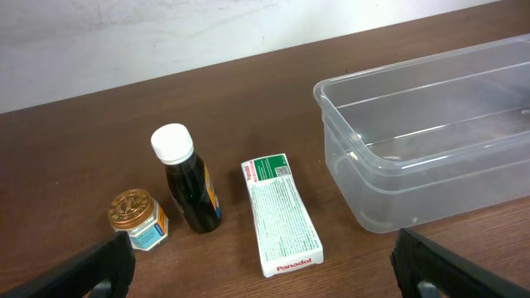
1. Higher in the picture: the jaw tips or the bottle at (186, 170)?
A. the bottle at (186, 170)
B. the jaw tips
A
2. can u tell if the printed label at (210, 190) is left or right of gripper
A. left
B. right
A
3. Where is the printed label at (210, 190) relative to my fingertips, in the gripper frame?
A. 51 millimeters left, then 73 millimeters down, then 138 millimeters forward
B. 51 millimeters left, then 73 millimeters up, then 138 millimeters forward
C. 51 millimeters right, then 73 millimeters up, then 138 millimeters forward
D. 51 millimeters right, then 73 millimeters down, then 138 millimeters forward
A
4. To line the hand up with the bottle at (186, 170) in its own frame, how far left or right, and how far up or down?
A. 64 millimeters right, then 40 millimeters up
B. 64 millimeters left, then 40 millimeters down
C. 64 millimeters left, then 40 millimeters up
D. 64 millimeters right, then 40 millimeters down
B
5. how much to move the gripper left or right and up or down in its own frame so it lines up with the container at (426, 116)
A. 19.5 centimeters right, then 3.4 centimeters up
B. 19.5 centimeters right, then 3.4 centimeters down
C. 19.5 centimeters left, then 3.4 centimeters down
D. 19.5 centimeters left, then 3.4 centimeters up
B
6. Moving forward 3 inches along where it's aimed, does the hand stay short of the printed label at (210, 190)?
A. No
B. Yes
B
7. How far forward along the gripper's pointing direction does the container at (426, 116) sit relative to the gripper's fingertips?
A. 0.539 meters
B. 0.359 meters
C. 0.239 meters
C
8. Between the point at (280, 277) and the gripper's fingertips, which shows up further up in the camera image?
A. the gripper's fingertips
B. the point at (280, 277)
A
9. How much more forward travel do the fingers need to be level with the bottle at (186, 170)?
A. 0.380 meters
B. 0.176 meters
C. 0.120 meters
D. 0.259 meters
C
